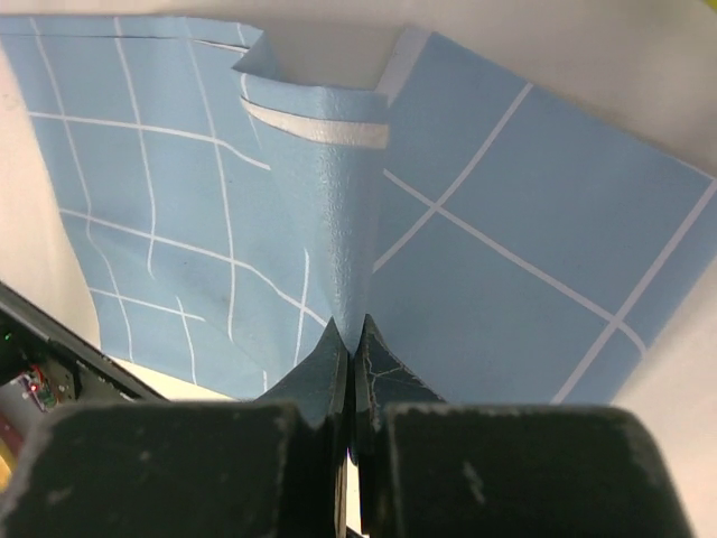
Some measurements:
Which one is less deep in the scene, point (658,168) or point (239,284)? Answer in a sentence.
=> Point (658,168) is nearer.
Point (206,196) vs point (487,20): is the first one farther from the camera? (Y/N)
=> Y
between point (670,407) and point (40,333) which is further from camera
Tell me briefly.
=> Probably point (40,333).
Judging from the image, how far is point (487,20) from point (40,333) in cm? Answer in a sentence.
=> I'd say 56.2 cm.
Give me the range from the camera to point (121,121). [cm] Tell me briefly.
=> Close to 32.3 cm.
How far does point (670,407) sit from point (239,284) in cm? Tell me briefly.
=> About 28.9 cm apart.
